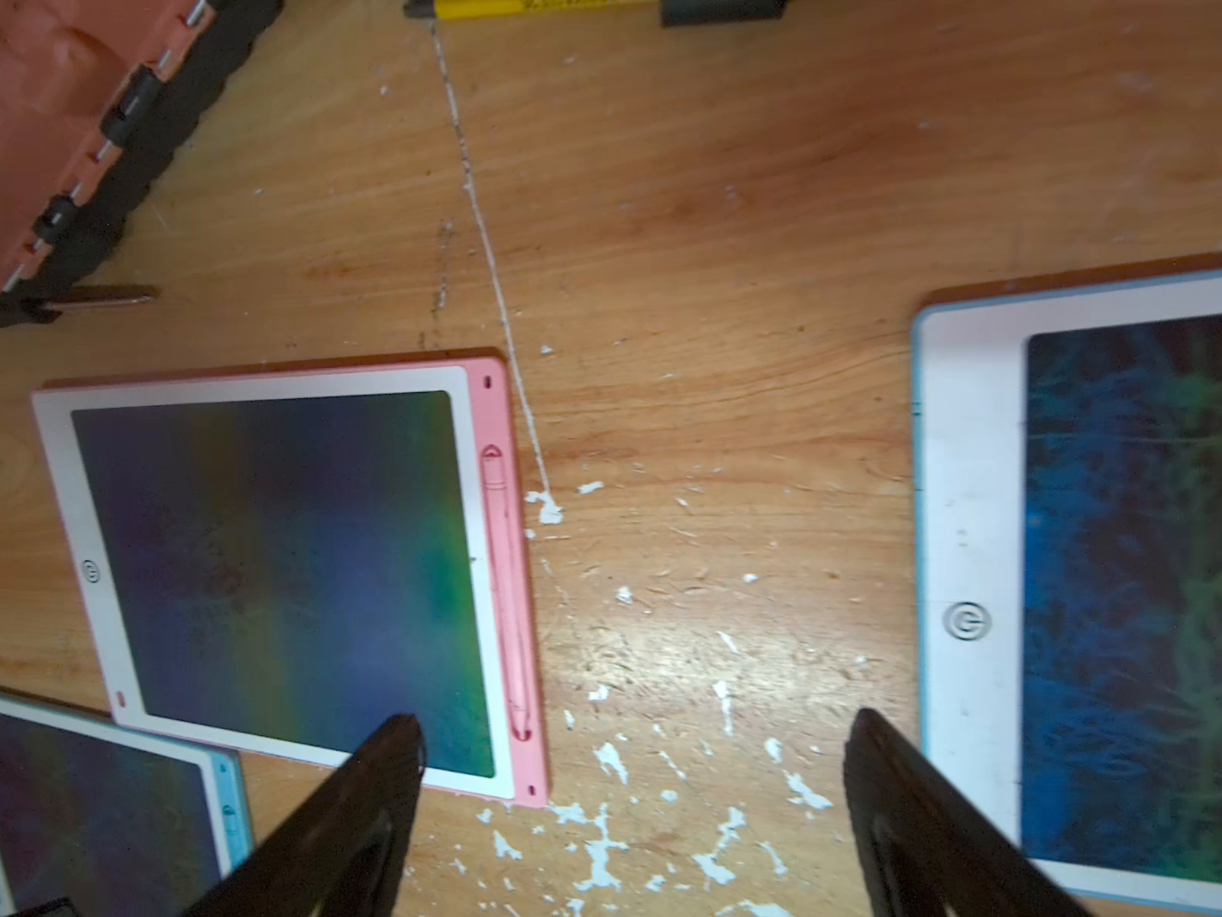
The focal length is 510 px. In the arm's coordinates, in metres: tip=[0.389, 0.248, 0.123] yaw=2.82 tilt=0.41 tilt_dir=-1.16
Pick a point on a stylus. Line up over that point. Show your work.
Stylus: pixel (495, 479)
Going straight down, the gripper lands at: (718, 549)
Offset right in the picture ≈ -0.093 m
Offset up in the picture ≈ 0.020 m
Picture right, in the arm's axes = (cos(yaw), sin(yaw)) = (cos(2.82), sin(2.82)) = (-0.949, 0.316)
Picture up, in the arm's axes = (-sin(yaw), cos(yaw)) = (-0.316, -0.949)
Move = offset right × picture right + offset up × picture up = -0.093 × (-0.949, 0.316) + 0.020 × (-0.316, -0.949) = (0.082, -0.048) m
New position = tip + move = (0.389, 0.248) + (0.082, -0.048) = (0.471, 0.200) m
Length of the move = √(0.082² + (-0.048)²) = 0.095 m
Already lined up (within 0.02 m)? 0.095 ≥ 0.02, so no
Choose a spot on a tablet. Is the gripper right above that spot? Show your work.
Tablet: pixel (291, 513)
Going straight down, the gripper lands at: (718, 549)
Offset right in the picture ≈ -0.205 m
Offset up in the picture ≈ -0.003 m
Picture right, in the arm's axes = (cos(yaw), sin(yaw)) = (cos(2.82), sin(2.82)) = (-0.949, 0.316)
Picture up, in the arm's axes = (-sin(yaw), cos(yaw)) = (-0.316, -0.949)
Move = offset right × picture right + offset up × picture up = -0.205 × (-0.949, 0.316) + (-0.003) × (-0.316, -0.949) = (0.195, -0.062) m
New position = tip + move = (0.389, 0.248) + (0.195, -0.062) = (0.584, 0.186) m
Length of the move = √(0.195² + (-0.062)²) = 0.205 m
Lined up (within 0.02 m)? 0.205 ≥ 0.02, so no
